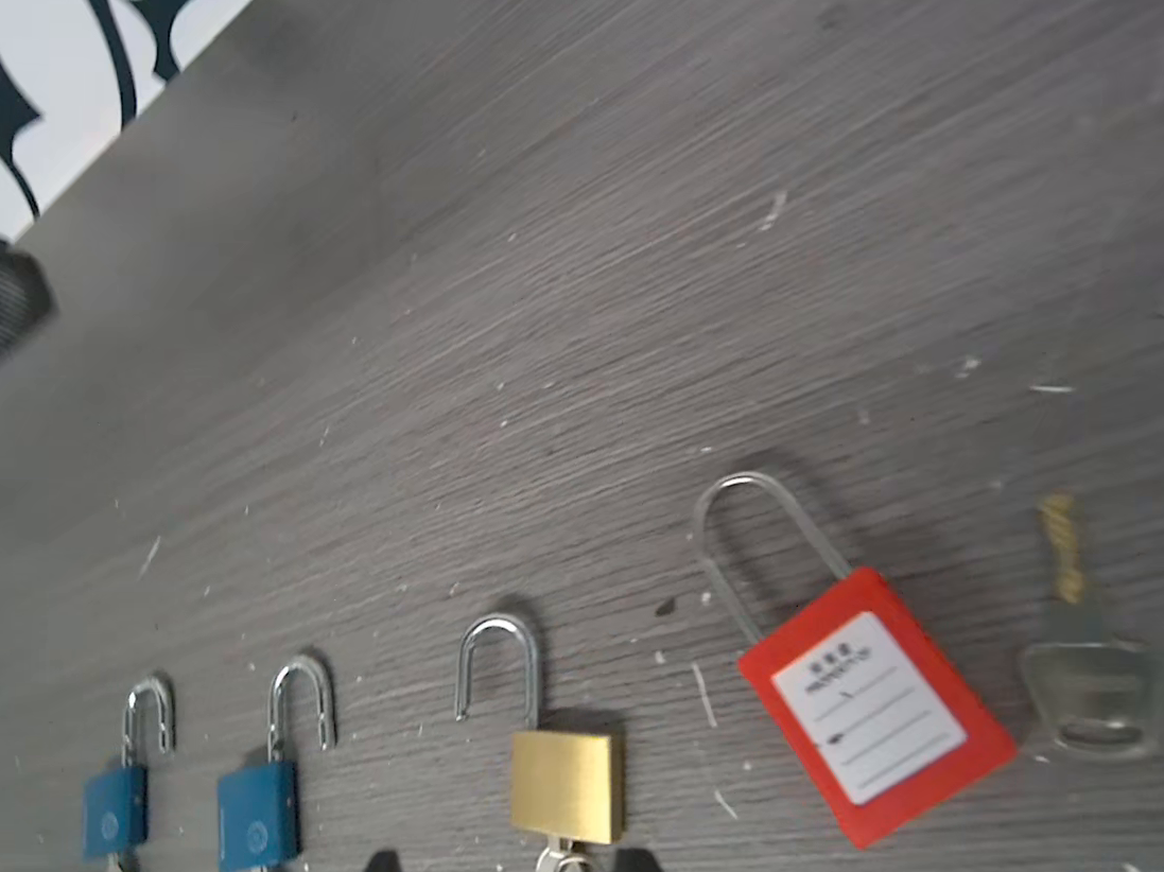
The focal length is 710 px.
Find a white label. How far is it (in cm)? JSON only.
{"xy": [880, 727], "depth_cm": 15.6}
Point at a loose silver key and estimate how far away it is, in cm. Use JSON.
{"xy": [1084, 684], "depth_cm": 15.1}
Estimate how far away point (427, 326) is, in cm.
30.1
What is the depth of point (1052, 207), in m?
0.177
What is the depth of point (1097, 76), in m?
0.177
